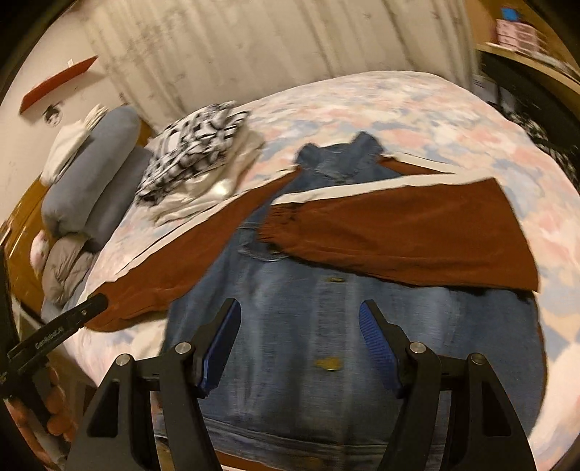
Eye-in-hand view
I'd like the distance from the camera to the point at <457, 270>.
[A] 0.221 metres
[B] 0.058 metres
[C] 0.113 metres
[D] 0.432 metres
[A] 0.221 metres
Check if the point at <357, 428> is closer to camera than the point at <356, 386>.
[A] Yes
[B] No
[A] Yes
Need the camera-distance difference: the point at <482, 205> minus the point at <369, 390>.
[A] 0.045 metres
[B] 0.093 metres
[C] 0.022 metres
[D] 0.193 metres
[B] 0.093 metres
